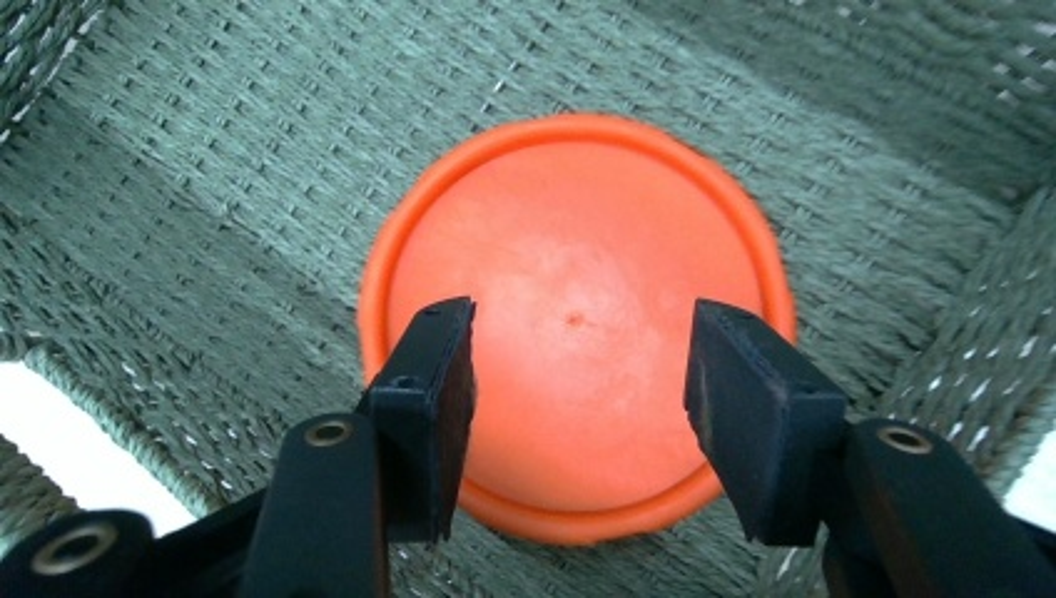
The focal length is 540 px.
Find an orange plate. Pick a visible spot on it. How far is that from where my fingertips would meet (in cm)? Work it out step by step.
Where the fingertips would meet: at (570, 330), depth ~ 11.2 cm
Orange plate: at (574, 220), depth ~ 19.9 cm
Ahead = object depth - fingertip depth = 19.9 - 11.2 = 8.7 cm
Right of the fingertips ~ 0.8 cm
Down from the fingertips ~ -3.5 cm
Distance = sqrt(ahead**2 + right**2 + down**2) = sqrt(8.7**2 + 0.8**2 + (-3.5)**2) = 9.4 cm
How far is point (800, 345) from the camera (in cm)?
19.4
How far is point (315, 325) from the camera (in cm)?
22.5
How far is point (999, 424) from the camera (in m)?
0.132
